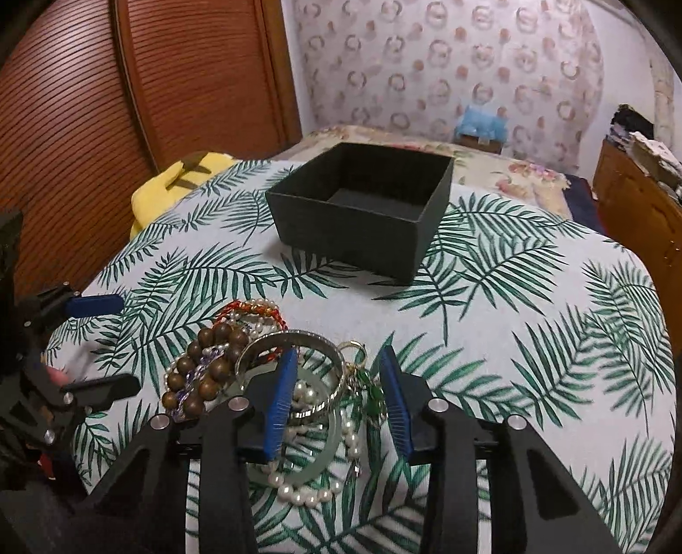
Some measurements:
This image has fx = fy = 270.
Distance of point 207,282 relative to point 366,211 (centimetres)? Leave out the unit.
15.8
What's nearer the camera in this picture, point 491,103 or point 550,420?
point 550,420
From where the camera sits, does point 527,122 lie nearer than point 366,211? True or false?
false
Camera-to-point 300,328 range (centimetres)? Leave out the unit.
18.0
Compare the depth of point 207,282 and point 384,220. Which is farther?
point 207,282
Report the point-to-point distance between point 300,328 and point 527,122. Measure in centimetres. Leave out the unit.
208.2
